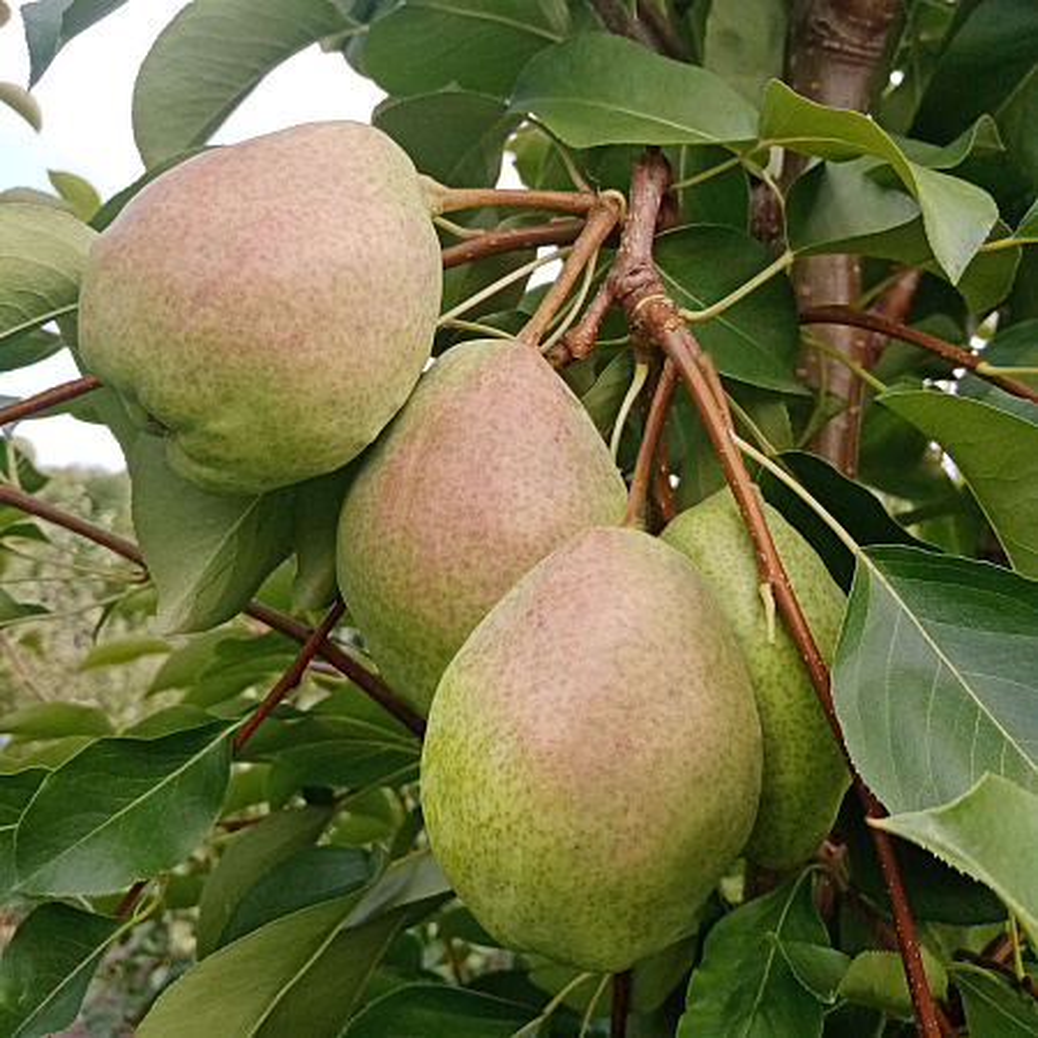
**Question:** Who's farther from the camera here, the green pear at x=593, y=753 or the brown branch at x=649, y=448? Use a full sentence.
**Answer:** In this photo, of the green pear at x=593, y=753 and the brown branch at x=649, y=448, the more distant one is the brown branch.

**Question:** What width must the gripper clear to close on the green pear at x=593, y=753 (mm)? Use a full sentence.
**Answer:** The green pear at x=593, y=753 measures 67 mm across.

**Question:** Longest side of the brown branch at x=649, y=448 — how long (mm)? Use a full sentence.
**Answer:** The true length of the brown branch at x=649, y=448, not its pixel size, is 39 mm.

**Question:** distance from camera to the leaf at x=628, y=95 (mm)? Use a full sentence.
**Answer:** In camera coordinates, the leaf at x=628, y=95 has a depth of 509 mm.

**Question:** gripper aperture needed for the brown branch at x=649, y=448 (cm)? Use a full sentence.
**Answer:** Side to side, the width of the brown branch at x=649, y=448 is about 0.4 cm.

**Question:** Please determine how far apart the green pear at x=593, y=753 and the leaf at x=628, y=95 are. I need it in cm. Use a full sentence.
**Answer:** The estimated distance from the leaf at x=628, y=95 to the green pear at x=593, y=753 is 19.5 cm.

